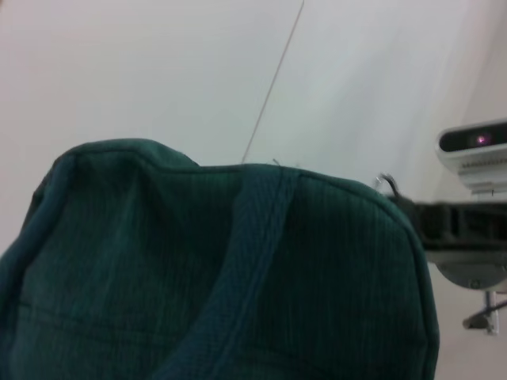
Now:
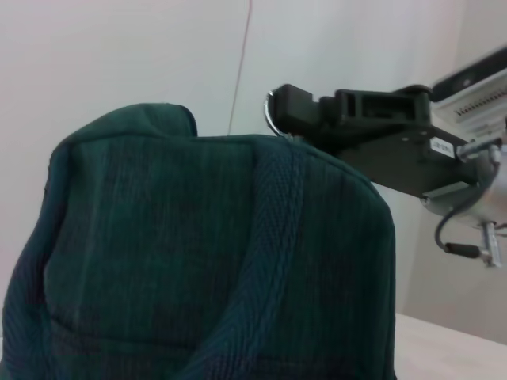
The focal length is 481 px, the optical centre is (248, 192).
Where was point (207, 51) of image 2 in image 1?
[234, 93]
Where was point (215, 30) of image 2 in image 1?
[245, 76]
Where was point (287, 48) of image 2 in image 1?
[306, 102]
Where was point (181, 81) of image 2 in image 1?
[206, 116]
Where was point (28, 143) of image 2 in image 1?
[62, 150]
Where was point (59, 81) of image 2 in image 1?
[101, 99]
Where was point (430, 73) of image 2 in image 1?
[430, 145]
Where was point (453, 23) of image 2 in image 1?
[458, 103]
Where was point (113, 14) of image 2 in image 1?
[161, 48]
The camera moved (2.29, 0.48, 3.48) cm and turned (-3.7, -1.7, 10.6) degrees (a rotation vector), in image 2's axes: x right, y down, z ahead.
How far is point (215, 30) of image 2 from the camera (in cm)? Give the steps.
Same point in image 1: (245, 76)
Lens distortion: small
With the camera's turn undone = (245, 76) rotated by (3.7, 1.7, -10.6) degrees = (235, 44)
Disparity in x = 235 − 215 = 20 px
Pixels from centre = 235 − 248 = -13 px
Depth = (focal length × move right − pixels from centre × move ahead) / disparity = (481 × 2.29 − (-13) × 3.48) / 20 = (1101.49 − (-45.24)) / 20 = 1146.73 / 20 = 57.3 cm
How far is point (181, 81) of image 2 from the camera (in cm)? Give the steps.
Same point in image 1: (206, 116)
Lens distortion: small
With the camera's turn undone = (206, 116) rotated by (3.7, 1.7, -10.6) degrees = (204, 92)
Disparity in x = 204 − 181 = 23 px
Pixels from centre = 204 − 248 = -44 px
Depth = (focal length × move right − pixels from centre × move ahead) / disparity = (481 × 2.29 − (-44) × 3.48) / 23 = (1101.49 − (-153.12)) / 23 = 1254.61 / 23 = 54.5 cm
